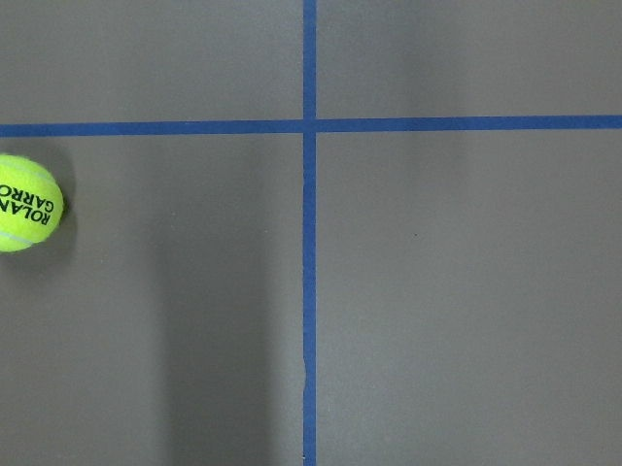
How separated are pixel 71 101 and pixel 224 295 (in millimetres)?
197

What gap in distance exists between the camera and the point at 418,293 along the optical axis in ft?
1.15

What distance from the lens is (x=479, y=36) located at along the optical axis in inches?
13.36

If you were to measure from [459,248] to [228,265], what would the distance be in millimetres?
180

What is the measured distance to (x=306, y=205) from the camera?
350 mm

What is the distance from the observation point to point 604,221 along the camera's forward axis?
342 mm

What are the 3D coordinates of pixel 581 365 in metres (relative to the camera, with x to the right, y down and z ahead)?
(0.210, 0.104, 0.346)

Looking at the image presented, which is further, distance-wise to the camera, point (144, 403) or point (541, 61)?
point (144, 403)

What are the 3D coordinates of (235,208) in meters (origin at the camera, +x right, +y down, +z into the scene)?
(-0.059, -0.018, 0.353)

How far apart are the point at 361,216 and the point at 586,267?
177 mm

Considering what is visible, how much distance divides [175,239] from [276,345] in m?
0.12

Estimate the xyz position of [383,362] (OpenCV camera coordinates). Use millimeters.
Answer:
(57, 103, 352)

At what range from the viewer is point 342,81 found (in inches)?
13.59

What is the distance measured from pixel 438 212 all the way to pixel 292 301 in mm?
134

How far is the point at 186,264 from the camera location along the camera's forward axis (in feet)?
1.17

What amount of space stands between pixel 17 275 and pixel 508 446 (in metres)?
0.42

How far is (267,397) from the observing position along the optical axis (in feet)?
1.17

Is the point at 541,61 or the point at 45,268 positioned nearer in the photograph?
the point at 541,61

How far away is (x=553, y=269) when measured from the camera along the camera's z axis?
345 mm

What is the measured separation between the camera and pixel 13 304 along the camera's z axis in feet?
1.19
